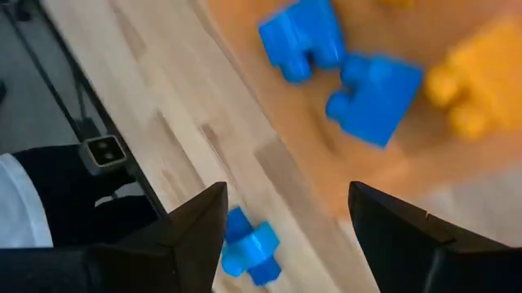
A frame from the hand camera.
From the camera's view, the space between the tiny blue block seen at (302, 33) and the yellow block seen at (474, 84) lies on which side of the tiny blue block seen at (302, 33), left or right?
Right.
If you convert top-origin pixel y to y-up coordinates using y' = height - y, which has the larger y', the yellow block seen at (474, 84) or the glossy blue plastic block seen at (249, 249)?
The yellow block.
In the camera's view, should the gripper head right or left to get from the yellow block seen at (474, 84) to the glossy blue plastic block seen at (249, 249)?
Left.
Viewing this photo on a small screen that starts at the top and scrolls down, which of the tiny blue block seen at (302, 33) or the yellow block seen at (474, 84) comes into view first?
The tiny blue block.
